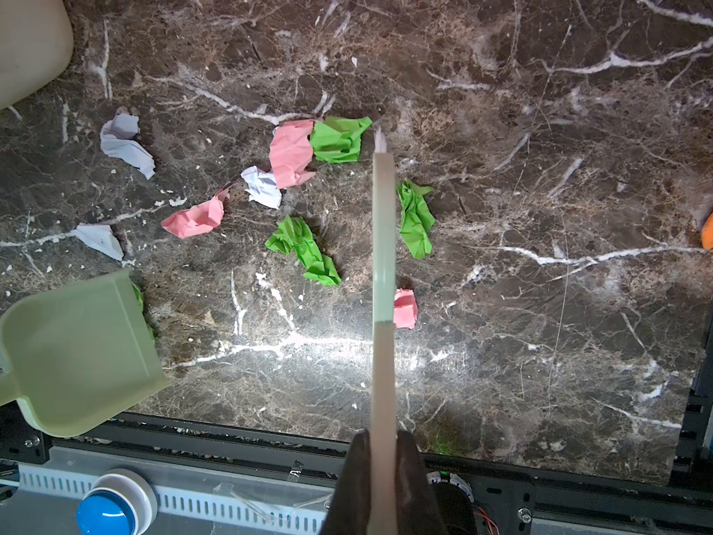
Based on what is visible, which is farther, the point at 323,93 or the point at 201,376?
the point at 201,376

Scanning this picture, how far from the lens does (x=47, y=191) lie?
37.6cm

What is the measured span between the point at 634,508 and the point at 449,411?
0.728 ft

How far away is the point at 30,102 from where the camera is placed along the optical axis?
1.197 ft

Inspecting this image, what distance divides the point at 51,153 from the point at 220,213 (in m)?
0.215

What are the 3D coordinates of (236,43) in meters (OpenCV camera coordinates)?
(-0.117, -0.207, 0.315)

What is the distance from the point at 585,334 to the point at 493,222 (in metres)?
0.142

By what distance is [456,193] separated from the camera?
29.2cm

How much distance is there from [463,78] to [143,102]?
0.329m

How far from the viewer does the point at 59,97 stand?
0.358 m

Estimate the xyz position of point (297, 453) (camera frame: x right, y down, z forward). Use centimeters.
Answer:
(-6.9, 20.9, 36.0)

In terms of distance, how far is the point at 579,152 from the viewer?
0.877ft

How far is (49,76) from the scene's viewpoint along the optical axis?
34.8 cm

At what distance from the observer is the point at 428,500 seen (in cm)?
6.4

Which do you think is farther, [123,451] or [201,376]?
[123,451]

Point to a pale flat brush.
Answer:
[383,222]

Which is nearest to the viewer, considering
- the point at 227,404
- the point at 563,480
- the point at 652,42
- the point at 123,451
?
the point at 652,42

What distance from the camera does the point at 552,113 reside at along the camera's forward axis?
10.56 inches
